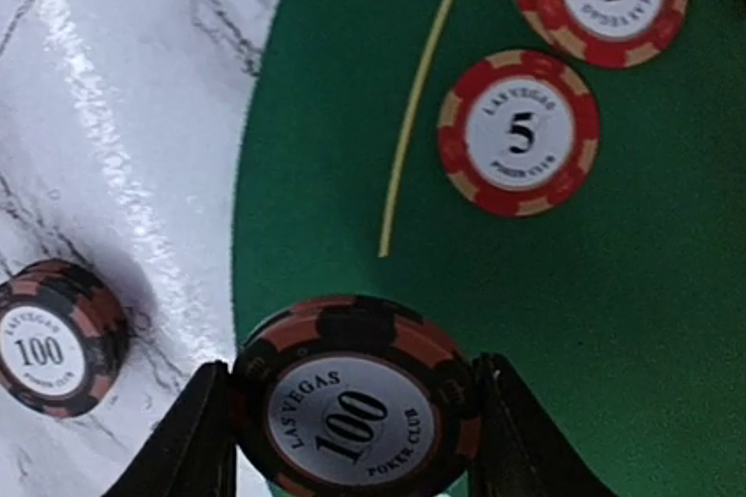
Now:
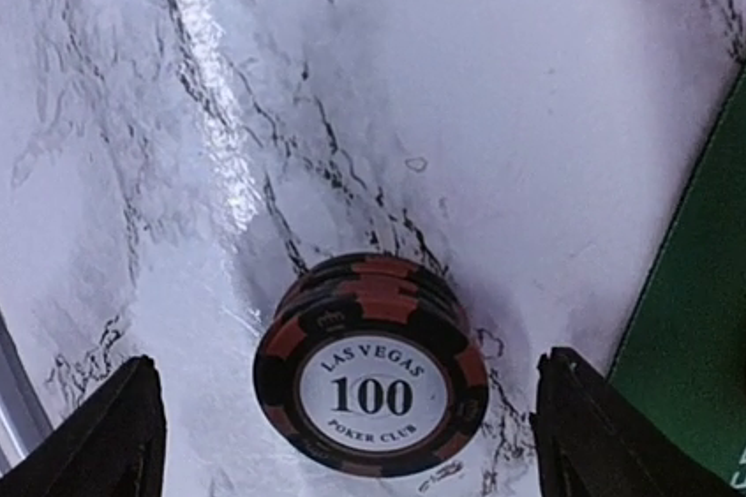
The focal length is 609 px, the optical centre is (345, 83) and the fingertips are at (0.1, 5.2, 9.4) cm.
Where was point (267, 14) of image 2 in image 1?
out of view
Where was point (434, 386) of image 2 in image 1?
[69, 339]
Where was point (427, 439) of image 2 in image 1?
[83, 382]
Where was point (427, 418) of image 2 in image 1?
[75, 364]
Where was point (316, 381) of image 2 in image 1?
[7, 344]
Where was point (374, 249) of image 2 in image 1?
[46, 257]
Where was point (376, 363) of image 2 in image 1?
[32, 326]
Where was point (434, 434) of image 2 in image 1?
[85, 377]
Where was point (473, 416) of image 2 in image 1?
[101, 361]
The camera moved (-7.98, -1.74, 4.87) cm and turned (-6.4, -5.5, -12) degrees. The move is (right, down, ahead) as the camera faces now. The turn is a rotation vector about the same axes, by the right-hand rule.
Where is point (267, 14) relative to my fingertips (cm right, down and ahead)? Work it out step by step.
Match in image 1: out of view, so can't triangulate
Estimated depth ~ 11.1 cm
Right of the camera = (x - centre x) * depth / focal length = (267 - 345) * 11.1 / 609 = -1.4 cm
Down from the camera = (y - centre y) * depth / focal length = (14 - 83) * 11.1 / 609 = -1.3 cm
From the fingertips = (right, down, depth) - fingertips = (-1.4, -1.3, 11.1) - (0.1, 5.2, 9.4) = (-1.5, -6.5, 1.7) cm
Would the fingertips close on that exact spot? no
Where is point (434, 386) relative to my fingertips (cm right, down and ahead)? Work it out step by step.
Match in image 1: (69, 339)
Lens distortion: too large to triangulate
Estimated depth ~ 9.3 cm
Right of the camera ~ 1.5 cm
Down from the camera ~ 5.1 cm
From the fingertips = (right, down, depth) - fingertips = (1.5, 5.1, 9.3) - (0.1, 5.2, 9.4) = (1.4, -0.1, -0.1) cm
Would the fingertips close on that exact spot? yes
